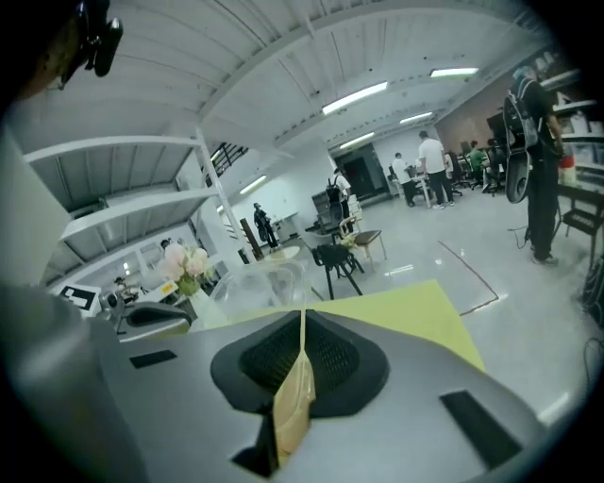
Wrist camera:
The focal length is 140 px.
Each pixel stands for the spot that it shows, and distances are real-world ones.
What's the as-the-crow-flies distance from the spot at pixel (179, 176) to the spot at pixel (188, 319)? 157.8 cm.
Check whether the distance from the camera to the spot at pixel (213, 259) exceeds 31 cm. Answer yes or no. Yes.
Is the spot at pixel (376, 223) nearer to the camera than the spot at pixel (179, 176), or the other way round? The spot at pixel (179, 176).
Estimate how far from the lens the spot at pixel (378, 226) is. 307.4 cm.
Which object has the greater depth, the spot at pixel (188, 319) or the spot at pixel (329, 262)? The spot at pixel (329, 262).
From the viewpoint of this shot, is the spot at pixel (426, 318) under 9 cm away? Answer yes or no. No.
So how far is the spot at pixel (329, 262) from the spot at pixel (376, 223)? 266.6 cm.
